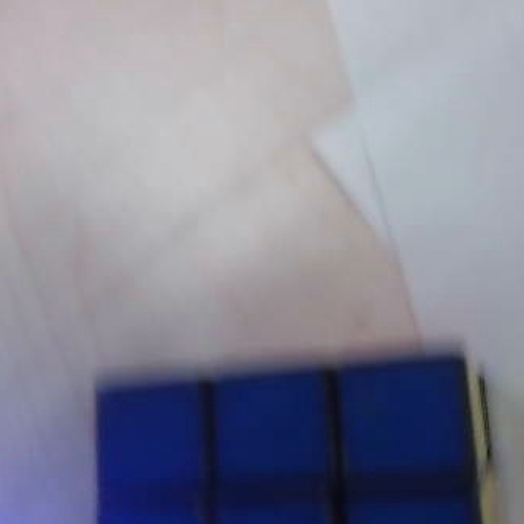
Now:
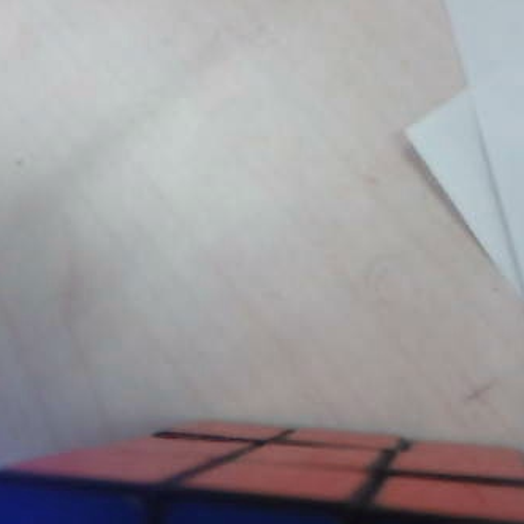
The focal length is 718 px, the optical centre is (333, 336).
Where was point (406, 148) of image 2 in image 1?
[313, 151]
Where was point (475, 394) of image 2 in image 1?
[359, 323]
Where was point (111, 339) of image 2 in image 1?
[107, 294]
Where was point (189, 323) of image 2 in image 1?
[162, 281]
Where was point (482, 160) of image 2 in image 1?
[365, 158]
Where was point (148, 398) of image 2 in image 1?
[131, 335]
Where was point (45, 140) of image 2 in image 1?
[68, 156]
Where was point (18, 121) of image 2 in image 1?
[50, 144]
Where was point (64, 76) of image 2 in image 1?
[82, 112]
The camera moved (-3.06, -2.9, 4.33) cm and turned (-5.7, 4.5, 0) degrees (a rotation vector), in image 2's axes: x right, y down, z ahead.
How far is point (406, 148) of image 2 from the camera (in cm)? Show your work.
Same point in image 1: (313, 151)
Lens distortion: small
Corrected for the turn = (313, 151) rotated by (5.7, -4.5, 0) degrees = (255, 71)
Disparity in x = 255 − 406 = -151 px
Pixels from centre = 255 − 333 = -78 px
Depth = (focal length × move right − pixels from centre × move ahead) ÷ disparity = (718 × (-3.06) − (-78) × 4.33) ÷ (-151) = (-2197.08 − (-337.74)) ÷ (-151) = -1859.34 ÷ (-151) = 12.3 cm
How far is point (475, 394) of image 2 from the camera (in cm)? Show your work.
Same point in image 1: (359, 323)
Lens distortion: small
Corrected for the turn = (359, 323) rotated by (5.7, -4.5, 0) degrees = (303, 251)
Disparity in x = 303 − 475 = -172 px
Pixels from centre = 303 − 333 = -30 px
Depth = (focal length × move right − pixels from centre × move ahead) ÷ disparity = (718 × (-3.06) − (-30) × 4.33) ÷ (-172) = (-2197.08 − (-129.9)) ÷ (-172) = -2067.18 ÷ (-172) = 12.0 cm
